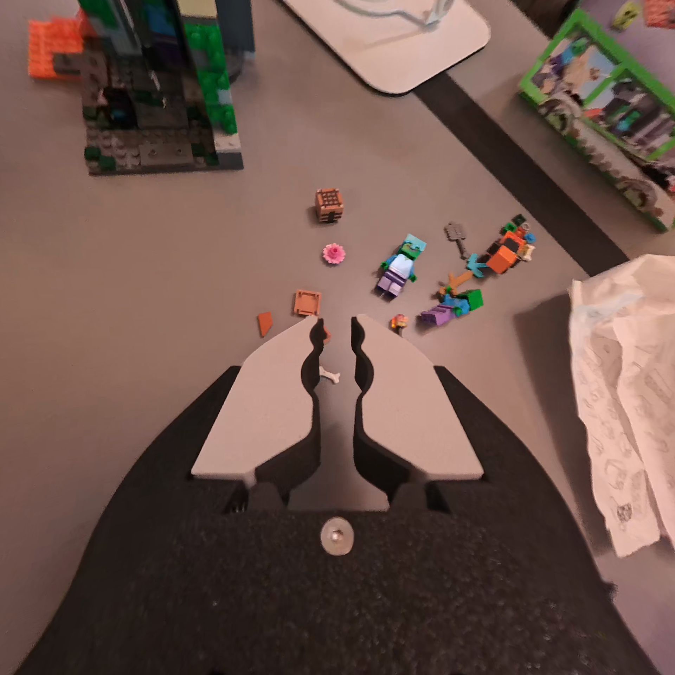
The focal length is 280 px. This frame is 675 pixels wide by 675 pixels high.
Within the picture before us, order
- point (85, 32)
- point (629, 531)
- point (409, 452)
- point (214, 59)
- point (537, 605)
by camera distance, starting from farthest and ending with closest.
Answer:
1. point (85, 32)
2. point (629, 531)
3. point (214, 59)
4. point (409, 452)
5. point (537, 605)

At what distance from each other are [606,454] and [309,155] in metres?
0.290

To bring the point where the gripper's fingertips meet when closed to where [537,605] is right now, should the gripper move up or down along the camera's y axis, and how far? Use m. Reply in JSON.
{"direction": "down", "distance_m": 0.049}

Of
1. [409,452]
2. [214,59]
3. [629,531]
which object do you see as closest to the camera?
[409,452]

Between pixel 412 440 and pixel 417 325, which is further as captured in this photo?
pixel 417 325

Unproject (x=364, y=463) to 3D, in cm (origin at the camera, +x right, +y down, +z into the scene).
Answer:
(0.7, 3.3, 7.4)

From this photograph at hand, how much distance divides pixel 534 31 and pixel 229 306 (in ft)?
1.409

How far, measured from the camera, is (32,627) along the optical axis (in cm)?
12.9

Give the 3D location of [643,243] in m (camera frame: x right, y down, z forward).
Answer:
(0.273, -0.084, 0.252)

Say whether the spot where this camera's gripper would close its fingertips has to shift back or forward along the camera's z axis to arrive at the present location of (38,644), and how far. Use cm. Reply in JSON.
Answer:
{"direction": "back", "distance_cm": 10.3}

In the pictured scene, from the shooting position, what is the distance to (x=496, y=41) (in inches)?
11.27

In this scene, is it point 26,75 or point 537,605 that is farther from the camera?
point 26,75

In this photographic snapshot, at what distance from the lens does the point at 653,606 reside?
178 millimetres

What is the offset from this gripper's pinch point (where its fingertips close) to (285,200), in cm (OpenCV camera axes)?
(-3.7, -9.0, 5.9)

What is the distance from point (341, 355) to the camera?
0.183 m

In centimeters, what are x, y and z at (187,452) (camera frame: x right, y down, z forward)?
(-3.6, 2.7, 6.8)

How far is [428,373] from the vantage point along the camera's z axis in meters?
0.092

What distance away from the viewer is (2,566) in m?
0.132

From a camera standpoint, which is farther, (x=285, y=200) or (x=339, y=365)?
(x=285, y=200)

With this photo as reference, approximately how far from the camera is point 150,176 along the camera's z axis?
0.191 metres

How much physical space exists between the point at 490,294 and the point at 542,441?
108 mm

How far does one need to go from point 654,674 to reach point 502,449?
3.5 centimetres

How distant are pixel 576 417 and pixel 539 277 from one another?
107 millimetres

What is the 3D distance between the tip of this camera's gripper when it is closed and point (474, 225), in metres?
0.159

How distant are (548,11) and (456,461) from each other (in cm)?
258.3

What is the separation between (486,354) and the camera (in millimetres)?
200

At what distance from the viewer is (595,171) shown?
0.865ft
